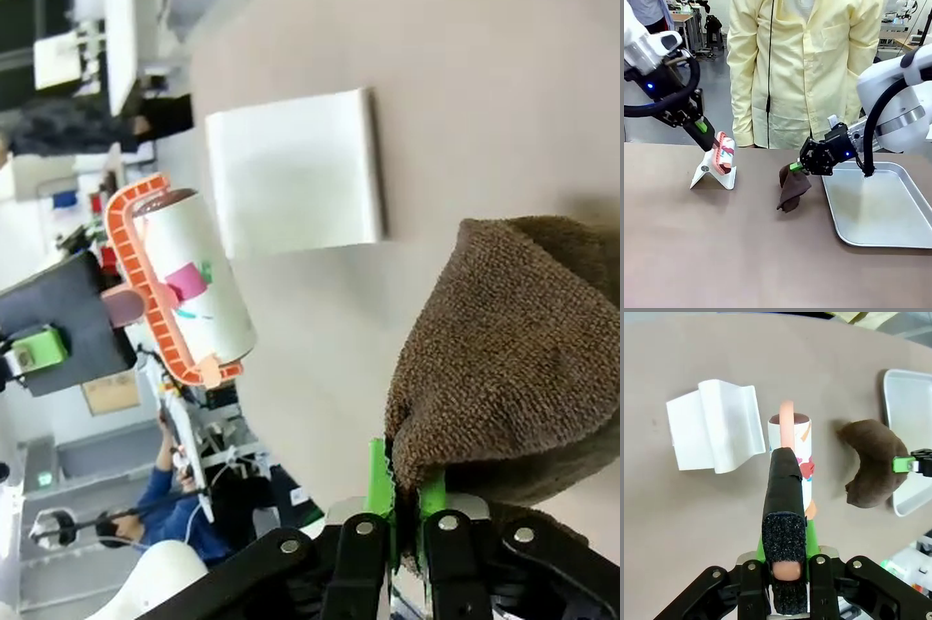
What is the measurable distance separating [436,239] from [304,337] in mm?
240

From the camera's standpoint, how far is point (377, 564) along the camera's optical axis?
8.5 centimetres

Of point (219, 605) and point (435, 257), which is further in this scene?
point (435, 257)

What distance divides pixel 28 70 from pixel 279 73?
5.290 m

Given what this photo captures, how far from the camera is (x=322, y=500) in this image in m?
0.580

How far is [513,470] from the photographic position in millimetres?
135

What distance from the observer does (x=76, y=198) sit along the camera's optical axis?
4.791 meters

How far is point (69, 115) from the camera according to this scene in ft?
5.644

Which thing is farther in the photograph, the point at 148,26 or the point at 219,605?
the point at 148,26

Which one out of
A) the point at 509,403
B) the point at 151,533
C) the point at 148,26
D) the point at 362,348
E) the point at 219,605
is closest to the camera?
the point at 219,605

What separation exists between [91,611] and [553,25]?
4083 mm

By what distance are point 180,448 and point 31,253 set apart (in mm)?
3467

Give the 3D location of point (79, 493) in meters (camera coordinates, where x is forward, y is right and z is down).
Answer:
(4.554, -2.375, 1.866)

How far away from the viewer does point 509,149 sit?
0.741ft

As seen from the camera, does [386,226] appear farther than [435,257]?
Yes

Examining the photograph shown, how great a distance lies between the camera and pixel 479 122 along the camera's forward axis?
0.238 m

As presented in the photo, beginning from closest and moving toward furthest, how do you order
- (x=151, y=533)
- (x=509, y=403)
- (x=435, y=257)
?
1. (x=509, y=403)
2. (x=435, y=257)
3. (x=151, y=533)

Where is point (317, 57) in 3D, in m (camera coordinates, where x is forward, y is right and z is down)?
(0.362, 0.006, -0.199)

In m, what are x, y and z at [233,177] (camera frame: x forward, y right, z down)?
(0.324, -0.051, -0.088)

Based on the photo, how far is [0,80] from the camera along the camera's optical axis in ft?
13.540

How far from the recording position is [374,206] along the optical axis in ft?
1.066

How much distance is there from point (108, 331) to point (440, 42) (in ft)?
0.833

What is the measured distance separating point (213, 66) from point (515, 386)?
60.3 centimetres
